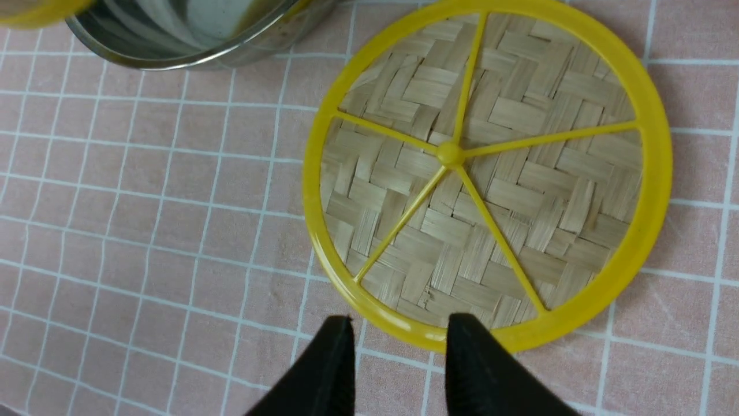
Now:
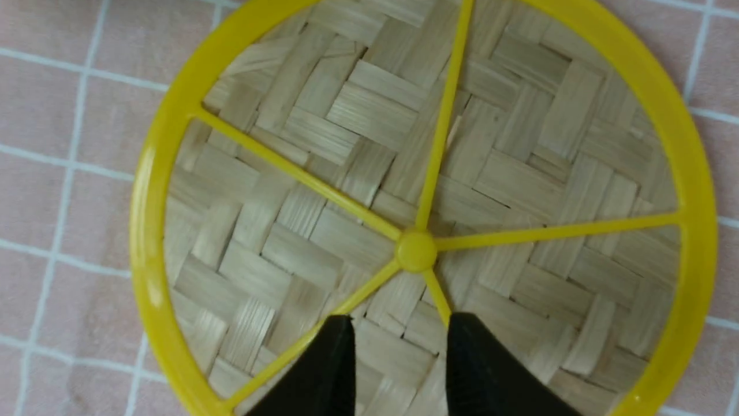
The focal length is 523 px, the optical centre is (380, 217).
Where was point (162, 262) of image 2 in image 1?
[318, 198]
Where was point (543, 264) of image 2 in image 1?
[537, 160]
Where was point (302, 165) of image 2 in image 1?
[389, 126]
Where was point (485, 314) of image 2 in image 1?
[502, 196]
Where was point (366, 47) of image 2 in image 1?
[423, 58]
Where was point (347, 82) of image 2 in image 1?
[413, 78]
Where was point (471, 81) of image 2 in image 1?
[484, 62]
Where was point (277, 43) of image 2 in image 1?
[376, 67]
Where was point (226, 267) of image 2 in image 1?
[352, 193]
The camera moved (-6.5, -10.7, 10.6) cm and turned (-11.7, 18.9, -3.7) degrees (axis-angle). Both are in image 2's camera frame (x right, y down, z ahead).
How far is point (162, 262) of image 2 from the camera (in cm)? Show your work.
Same point in image 1: (318, 198)
Lens distortion: small
Corrected for the turn = (318, 198) rotated by (11.7, -18.9, 3.7) degrees = (128, 69)
Shift in y = 69 - 262 = -193 px
Pixels from centre = 69 - 217 = -148 px
Depth = (focal length * move down - pixels from centre * move ahead) / shift = (523 * (-10.7) - (-148) * 10.6) / (-193) = (-5596.1 - (-1568.8)) / (-193) = -4027.3 / (-193) = 20.9 cm
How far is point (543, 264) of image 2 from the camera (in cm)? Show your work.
Same point in image 1: (537, 160)
Lens distortion: small
Corrected for the turn = (537, 160) rotated by (11.7, -18.9, 3.7) degrees = (369, 57)
Shift in y = 57 - 264 = -207 px
Pixels from centre = 57 - 217 = -160 px
Depth = (focal length * move down - pixels from centre * move ahead) / shift = (523 * (-10.7) - (-160) * 10.6) / (-207) = (-5596.1 - (-1696)) / (-207) = -3900.1 / (-207) = 18.8 cm
